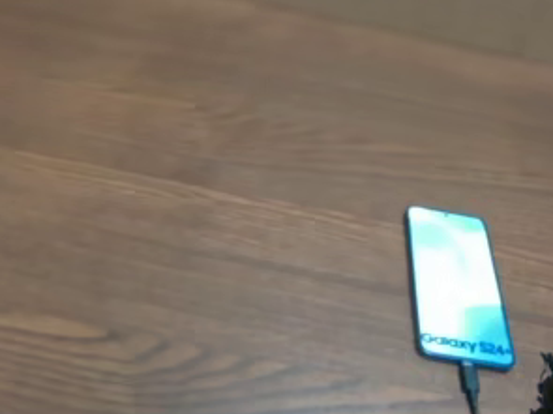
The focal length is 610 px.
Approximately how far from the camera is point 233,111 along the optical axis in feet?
2.112

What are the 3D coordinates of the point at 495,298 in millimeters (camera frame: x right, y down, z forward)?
(182, 76, 515)

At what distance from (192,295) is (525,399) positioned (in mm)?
261

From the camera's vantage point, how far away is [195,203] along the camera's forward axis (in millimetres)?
539

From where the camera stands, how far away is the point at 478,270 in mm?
534

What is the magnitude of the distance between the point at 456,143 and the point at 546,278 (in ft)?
0.605

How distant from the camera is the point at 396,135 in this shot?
0.663 meters

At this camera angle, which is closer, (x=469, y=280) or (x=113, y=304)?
(x=113, y=304)

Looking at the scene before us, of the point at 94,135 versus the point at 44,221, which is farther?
the point at 94,135

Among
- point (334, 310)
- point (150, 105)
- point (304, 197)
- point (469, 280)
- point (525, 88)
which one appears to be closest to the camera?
point (334, 310)

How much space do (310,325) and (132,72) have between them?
355 mm

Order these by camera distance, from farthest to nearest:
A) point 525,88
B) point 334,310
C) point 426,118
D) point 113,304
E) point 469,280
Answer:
point 525,88
point 426,118
point 469,280
point 334,310
point 113,304

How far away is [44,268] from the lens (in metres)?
0.464

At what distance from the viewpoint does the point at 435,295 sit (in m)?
0.508

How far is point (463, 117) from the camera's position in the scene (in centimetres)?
71.3

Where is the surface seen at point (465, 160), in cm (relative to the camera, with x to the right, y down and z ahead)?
(20.2, -5.1, 65.5)

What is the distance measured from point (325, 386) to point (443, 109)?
40.3 centimetres

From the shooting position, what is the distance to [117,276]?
472 mm

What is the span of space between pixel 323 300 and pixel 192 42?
382 mm

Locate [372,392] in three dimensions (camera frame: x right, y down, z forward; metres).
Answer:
(0.068, 0.132, 0.444)

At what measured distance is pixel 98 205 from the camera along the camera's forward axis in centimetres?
51.9

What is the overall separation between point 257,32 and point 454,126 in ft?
0.886

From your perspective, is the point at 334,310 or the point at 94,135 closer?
the point at 334,310
